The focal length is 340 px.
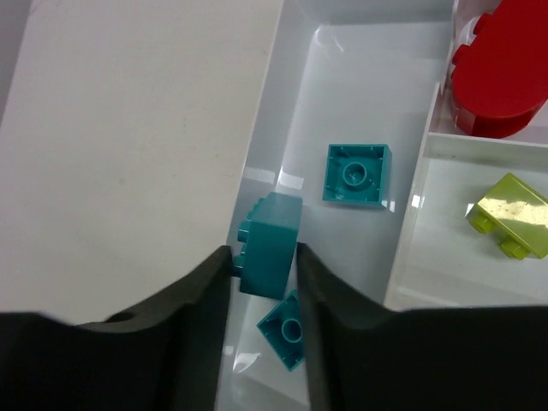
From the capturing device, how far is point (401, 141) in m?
0.19

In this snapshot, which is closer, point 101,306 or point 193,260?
point 193,260

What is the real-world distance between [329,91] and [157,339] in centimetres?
19.2

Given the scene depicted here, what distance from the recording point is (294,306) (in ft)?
0.61

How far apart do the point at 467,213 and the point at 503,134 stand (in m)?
0.04

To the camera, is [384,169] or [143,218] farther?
[143,218]

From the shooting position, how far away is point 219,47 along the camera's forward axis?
0.27m

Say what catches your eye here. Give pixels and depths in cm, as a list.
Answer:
- teal brick (270, 246): 13.0 cm

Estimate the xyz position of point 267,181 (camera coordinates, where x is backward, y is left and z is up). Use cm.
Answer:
(-21.2, 0.5, 1.7)

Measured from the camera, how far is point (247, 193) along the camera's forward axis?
0.646 ft

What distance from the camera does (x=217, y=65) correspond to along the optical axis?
26.5cm

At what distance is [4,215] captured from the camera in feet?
1.26

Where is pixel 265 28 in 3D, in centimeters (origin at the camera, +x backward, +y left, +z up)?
(-24.8, 0.8, 13.2)

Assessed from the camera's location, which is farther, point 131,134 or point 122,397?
point 131,134

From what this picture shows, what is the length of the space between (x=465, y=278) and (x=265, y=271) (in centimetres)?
10.6

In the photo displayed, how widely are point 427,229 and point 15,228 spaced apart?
16.36 inches

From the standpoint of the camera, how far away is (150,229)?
27.7 cm

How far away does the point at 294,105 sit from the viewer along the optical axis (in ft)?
0.73
